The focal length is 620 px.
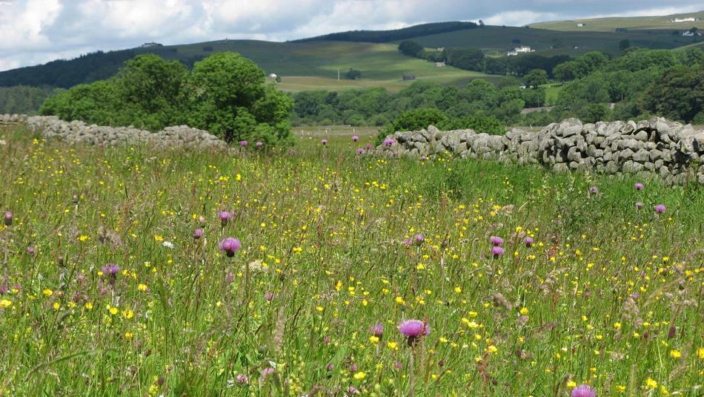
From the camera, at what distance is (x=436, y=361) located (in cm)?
282

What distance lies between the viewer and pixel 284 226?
17.9ft

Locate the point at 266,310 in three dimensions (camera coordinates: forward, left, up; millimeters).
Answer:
(3309, 460, -602)

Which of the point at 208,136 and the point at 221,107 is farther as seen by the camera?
the point at 221,107

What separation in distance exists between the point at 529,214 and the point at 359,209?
7.66 feet

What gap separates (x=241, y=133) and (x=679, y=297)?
25.3m

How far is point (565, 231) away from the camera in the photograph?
6.86 m

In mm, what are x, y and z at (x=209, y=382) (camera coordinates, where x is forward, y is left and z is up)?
(2453, 569, -733)

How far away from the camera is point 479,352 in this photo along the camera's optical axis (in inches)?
120

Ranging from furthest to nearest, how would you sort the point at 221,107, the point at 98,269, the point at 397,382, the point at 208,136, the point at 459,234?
the point at 221,107
the point at 208,136
the point at 459,234
the point at 98,269
the point at 397,382

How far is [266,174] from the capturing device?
9.46 m

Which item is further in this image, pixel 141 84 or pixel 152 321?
pixel 141 84

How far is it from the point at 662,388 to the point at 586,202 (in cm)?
584

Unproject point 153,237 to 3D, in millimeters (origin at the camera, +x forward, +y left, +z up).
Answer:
(4414, 1423, -282)

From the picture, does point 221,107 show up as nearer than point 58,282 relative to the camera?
No

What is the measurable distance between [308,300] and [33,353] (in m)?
1.40

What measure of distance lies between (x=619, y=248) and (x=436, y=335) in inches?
142

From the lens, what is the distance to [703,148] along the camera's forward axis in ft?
33.6

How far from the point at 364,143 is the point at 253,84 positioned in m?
16.2

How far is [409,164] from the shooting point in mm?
11234

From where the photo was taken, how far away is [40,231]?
4.02 meters

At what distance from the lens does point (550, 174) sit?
35.8ft

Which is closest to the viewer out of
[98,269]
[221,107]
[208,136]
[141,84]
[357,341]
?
[357,341]
